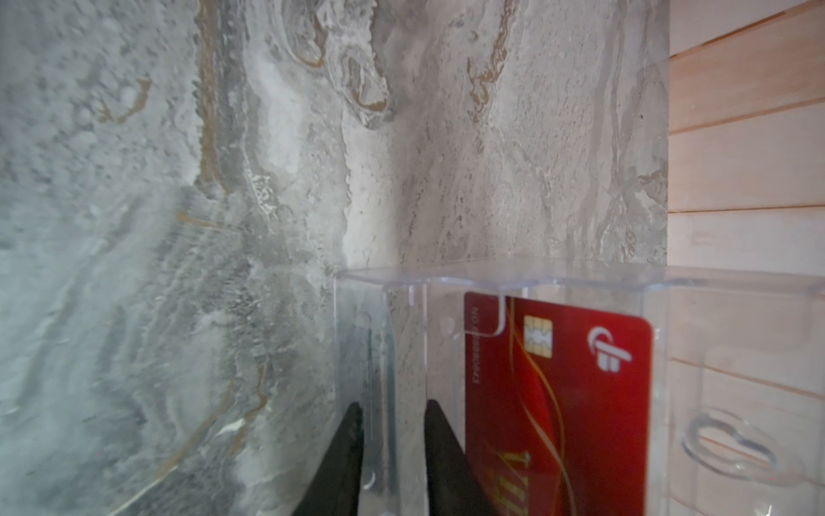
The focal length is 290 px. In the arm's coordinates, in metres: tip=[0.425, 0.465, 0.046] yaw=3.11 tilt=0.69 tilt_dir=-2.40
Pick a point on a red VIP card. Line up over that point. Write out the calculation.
Red VIP card: pixel (558, 402)
Spot straight below the gripper: (366, 388)
Error right in the picture ≈ 0.035 m
Error up in the picture ≈ 0.011 m, after correcting for the viewing angle (in raw pixels, the point is below the landing spot)
Picture right, in the arm's axes = (cos(yaw), sin(yaw)) = (cos(3.11), sin(3.11)) = (-1.000, 0.032)
Picture up, in the arm's axes = (-sin(yaw), cos(yaw)) = (-0.032, -1.000)
Move = error right × picture right + error up × picture up = 0.035 × (-1.000, 0.032) + 0.011 × (-0.032, -1.000) = (-0.035, -0.010) m
Goal = tip + move = (0.425, 0.465) + (-0.035, -0.010) = (0.390, 0.455) m
Length of the move = √((-0.035)² + (-0.010)²) = 0.036 m
Lined up to begin with (within 0.02 m)? 0.036 ≥ 0.02, so no
